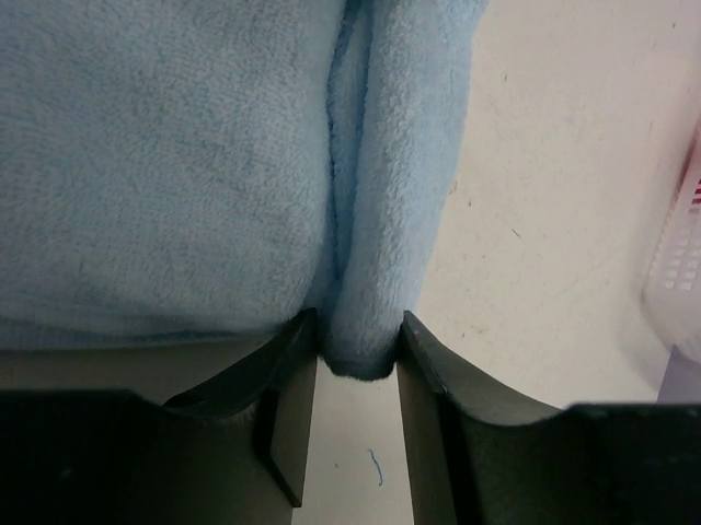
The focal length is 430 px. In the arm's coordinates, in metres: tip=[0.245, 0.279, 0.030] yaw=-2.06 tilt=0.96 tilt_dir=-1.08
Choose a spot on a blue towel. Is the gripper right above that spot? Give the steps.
Blue towel: pixel (225, 164)
Where the gripper would land: (355, 321)
Offset right in the image ≈ -0.044 m
Offset up in the image ≈ 0.050 m
Image right, in the arm's axes = (cos(yaw), sin(yaw)) = (cos(-2.06), sin(-2.06)) = (-0.470, -0.883)
Image up, in the arm's axes = (-sin(yaw), cos(yaw)) = (0.883, -0.470)
Move = offset right * image right + offset up * image up = -0.044 * (-0.470, -0.883) + 0.050 * (0.883, -0.470) = (0.065, 0.015) m
Goal = tip + move = (0.245, 0.279) + (0.065, 0.015) = (0.310, 0.294) m
Length of the move = sqrt(0.065^2 + 0.015^2) = 0.067 m
Lined up (within 0.02 m)? 0.067 >= 0.02, so no
